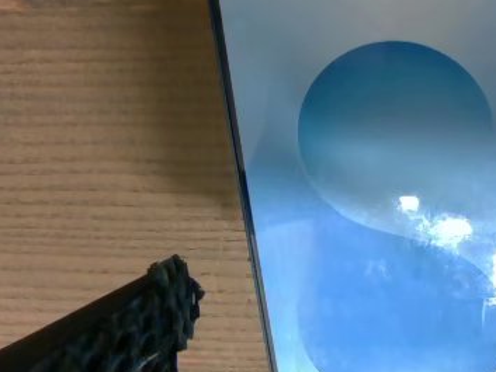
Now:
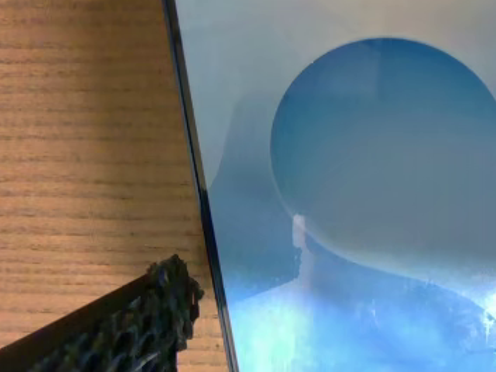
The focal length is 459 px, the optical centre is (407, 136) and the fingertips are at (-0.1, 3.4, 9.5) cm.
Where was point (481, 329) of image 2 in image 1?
[472, 282]
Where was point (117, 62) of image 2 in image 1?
[167, 61]
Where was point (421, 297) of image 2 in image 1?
[421, 255]
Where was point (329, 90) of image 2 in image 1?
[345, 83]
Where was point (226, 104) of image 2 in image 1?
[262, 97]
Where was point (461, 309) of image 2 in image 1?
[455, 265]
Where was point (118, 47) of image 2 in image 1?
[169, 48]
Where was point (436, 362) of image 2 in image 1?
[435, 311]
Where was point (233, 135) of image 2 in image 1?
[268, 122]
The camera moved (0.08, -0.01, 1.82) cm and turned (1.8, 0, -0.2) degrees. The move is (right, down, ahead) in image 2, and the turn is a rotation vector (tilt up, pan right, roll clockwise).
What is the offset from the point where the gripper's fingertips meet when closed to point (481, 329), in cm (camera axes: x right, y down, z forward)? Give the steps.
Match in image 1: (472, 282)
Lens distortion: small
With the camera's turn undone = (472, 282) rotated by (-1.8, 0, 0.2) degrees = (472, 298)
Shift in y = 298 - 329 = -31 px
Pixels from centre = 298 - 136 = 162 px
Depth = (focal length * move down - pixels from centre * move ahead) / shift = (459 * (-0.01) - 162 * 1.82) / (-31) = (-4.59 - 294.84) / (-31) = -299.43 / (-31) = 9.7 cm
Right of the camera = (x - centre x) * depth / focal length = (481 - 407) * 9.7 / 459 = 1.6 cm
Down from the camera = (y - centre y) * depth / focal length = (329 - 136) * 9.7 / 459 = 4.1 cm
Offset = (right, down, depth) - fingertips = (1.6, 4.1, 9.7) - (-0.1, 3.4, 9.5) = (1.7, 0.7, 0.2) cm
Between the fingers? yes
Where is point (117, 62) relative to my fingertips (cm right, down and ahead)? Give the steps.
Match in image 1: (167, 61)
Lens distortion: small
With the camera's turn undone = (167, 61) rotated by (-1.8, 0, 0.2) degrees = (168, 75)
Shift in x = 168 - 117 = 51 px
Pixels from centre = 168 - 407 = -239 px
Depth = (focal length * move right - pixels from centre * move ahead) / shift = (459 * 0.08 - (-239) * 1.82) / 51 = (36.72 - (-434.98)) / 51 = 471.7 / 51 = 9.2 cm
Right of the camera = (x - centre x) * depth / focal length = (117 - 407) * 9.2 / 459 = -5.8 cm
Down from the camera = (y - centre y) * depth / focal length = (62 - 136) * 9.2 / 459 = -1.5 cm
Offset = (right, down, depth) - fingertips = (-5.8, -1.5, 9.2) - (-0.1, 3.4, 9.5) = (-5.7, -4.9, -0.3) cm
Between the fingers? no
